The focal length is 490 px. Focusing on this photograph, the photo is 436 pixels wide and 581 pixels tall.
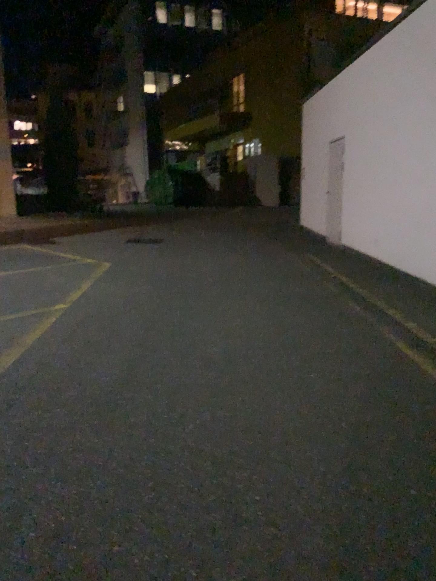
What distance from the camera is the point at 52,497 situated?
86.8 inches

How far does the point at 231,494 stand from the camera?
2227 mm

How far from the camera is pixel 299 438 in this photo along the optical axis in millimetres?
2734

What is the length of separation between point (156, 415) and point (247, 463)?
2.39 ft

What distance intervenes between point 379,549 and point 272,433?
952mm

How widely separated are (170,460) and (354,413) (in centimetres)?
123

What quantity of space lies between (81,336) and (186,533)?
2.73 meters

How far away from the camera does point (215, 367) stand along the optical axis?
3.73 metres

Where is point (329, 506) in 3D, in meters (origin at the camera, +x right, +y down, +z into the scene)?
(0.50, 0.99, 2.16)

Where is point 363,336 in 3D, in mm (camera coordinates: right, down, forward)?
(1347, 477, 4469)

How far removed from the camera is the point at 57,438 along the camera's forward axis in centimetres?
271

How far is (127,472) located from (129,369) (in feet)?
4.36

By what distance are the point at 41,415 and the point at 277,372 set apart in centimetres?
168

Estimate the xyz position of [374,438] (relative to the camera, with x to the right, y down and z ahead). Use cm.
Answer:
(89, 87, 274)

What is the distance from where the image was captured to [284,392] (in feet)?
10.9

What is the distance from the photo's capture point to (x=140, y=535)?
197 centimetres

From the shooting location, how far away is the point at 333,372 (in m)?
3.66

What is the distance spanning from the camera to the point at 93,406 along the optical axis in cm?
308
